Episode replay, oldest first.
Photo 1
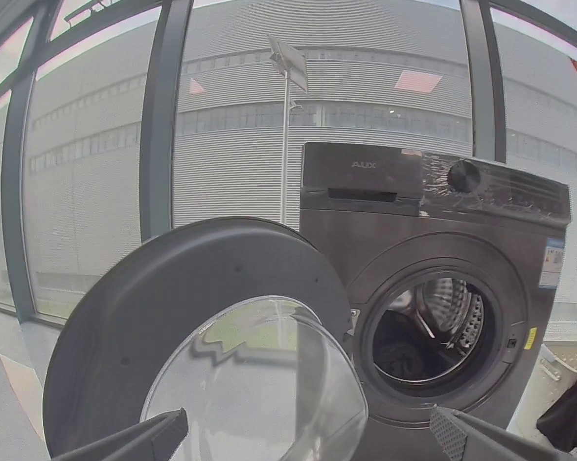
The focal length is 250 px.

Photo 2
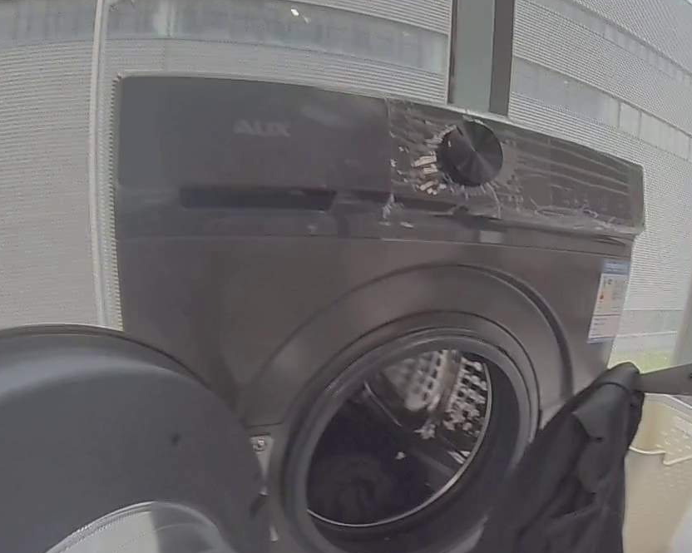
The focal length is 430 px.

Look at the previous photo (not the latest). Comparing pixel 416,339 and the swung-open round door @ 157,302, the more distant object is pixel 416,339.
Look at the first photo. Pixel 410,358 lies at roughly 57 cm from the camera.
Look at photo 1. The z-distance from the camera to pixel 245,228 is 26 cm.
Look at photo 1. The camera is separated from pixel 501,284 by 41 cm.
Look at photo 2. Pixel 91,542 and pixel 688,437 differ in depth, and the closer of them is pixel 91,542.
